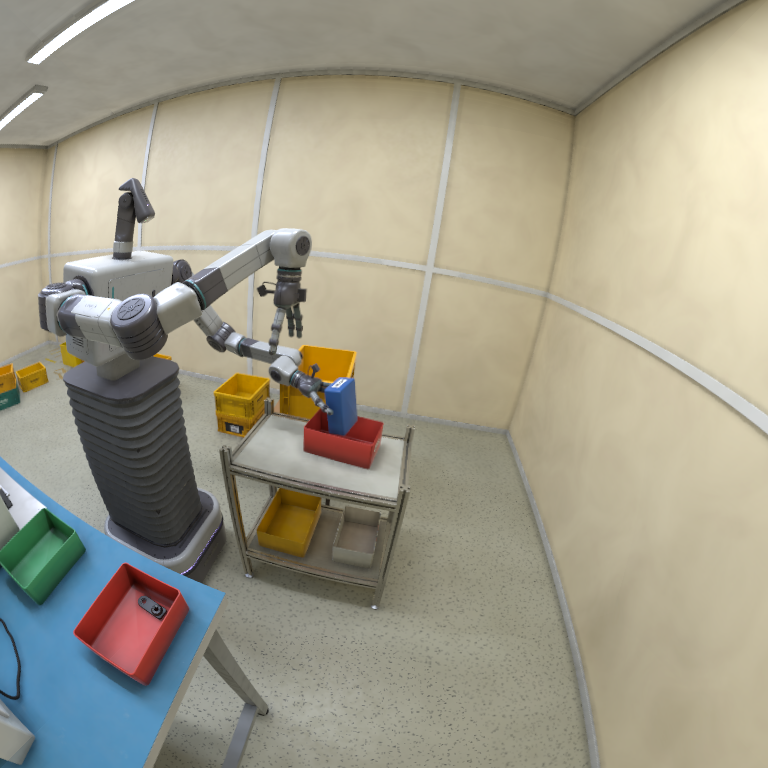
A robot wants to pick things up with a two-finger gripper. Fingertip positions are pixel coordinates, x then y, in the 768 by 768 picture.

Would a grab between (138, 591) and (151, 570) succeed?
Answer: Yes

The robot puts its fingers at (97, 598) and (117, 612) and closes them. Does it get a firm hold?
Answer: Yes

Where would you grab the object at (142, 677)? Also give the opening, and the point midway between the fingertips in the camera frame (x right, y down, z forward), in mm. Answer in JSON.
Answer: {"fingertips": [[154, 600], [169, 579]], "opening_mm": 48, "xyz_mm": [-345, 320, 377]}

